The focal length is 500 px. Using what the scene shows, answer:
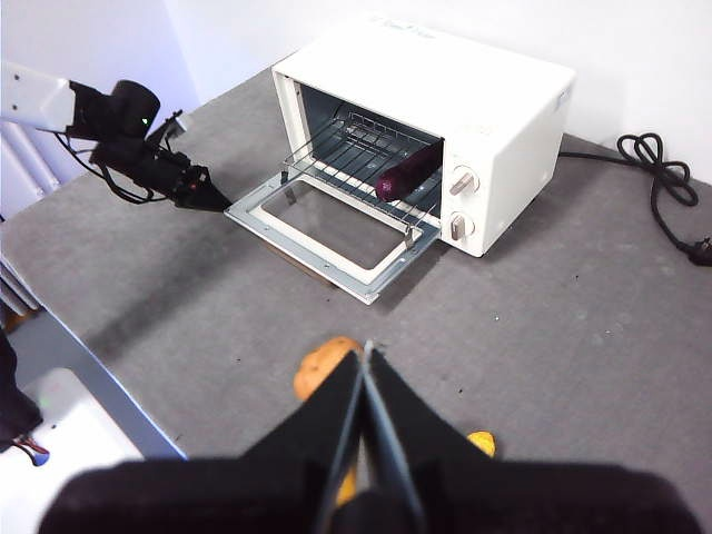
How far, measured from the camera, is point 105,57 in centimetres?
143.5

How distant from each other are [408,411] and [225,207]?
73.3 centimetres

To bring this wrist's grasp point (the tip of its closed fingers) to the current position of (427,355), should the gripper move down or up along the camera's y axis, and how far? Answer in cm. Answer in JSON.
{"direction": "down", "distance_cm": 8.6}

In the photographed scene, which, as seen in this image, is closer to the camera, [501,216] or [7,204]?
[501,216]

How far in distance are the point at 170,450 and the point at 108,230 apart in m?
0.402

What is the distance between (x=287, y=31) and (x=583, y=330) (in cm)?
94.2

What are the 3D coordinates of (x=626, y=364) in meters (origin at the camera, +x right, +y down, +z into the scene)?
(0.307, 0.116, 0.591)

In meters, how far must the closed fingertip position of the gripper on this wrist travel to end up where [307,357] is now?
0.452

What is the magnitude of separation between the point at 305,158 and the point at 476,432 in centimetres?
49.9

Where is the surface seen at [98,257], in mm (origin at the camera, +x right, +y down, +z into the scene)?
(-407, -12, 769)

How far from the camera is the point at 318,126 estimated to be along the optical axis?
783 mm

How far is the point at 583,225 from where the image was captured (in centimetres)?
73.8

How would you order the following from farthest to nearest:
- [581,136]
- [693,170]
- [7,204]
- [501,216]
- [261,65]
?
[7,204] > [261,65] > [581,136] > [693,170] > [501,216]

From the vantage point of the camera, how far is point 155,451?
573 millimetres

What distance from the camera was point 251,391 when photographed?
23.82 inches

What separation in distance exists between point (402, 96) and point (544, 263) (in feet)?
0.982

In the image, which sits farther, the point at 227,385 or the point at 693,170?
the point at 693,170

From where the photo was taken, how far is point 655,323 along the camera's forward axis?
0.623 meters

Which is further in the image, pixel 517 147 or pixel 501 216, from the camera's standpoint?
pixel 501 216

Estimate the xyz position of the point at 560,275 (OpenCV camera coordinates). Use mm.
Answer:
(265, 14, 683)

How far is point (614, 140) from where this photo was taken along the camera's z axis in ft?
2.710

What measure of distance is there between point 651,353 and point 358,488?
51.1 centimetres

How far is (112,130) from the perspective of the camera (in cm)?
61.5

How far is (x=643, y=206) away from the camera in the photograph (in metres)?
0.754

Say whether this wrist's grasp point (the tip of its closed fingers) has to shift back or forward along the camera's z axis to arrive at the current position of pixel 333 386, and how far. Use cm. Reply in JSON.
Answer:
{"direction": "back", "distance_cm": 2.8}

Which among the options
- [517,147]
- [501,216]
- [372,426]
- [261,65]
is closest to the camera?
[372,426]

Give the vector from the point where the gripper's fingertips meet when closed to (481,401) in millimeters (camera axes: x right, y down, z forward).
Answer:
(133, 130, 441)
